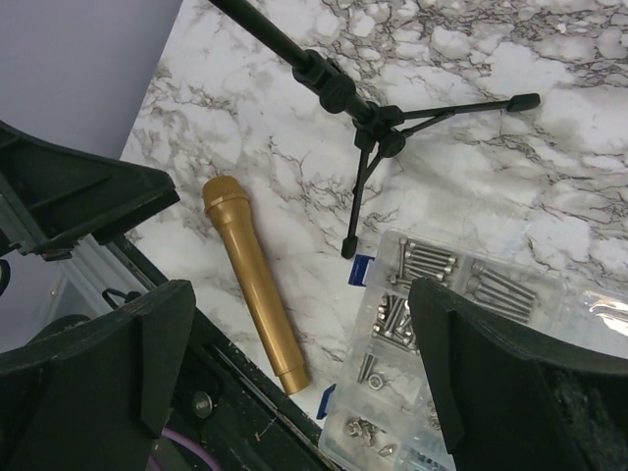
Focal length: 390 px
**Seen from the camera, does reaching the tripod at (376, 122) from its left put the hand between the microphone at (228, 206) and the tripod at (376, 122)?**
Yes

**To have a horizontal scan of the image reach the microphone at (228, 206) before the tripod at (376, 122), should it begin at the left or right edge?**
Left

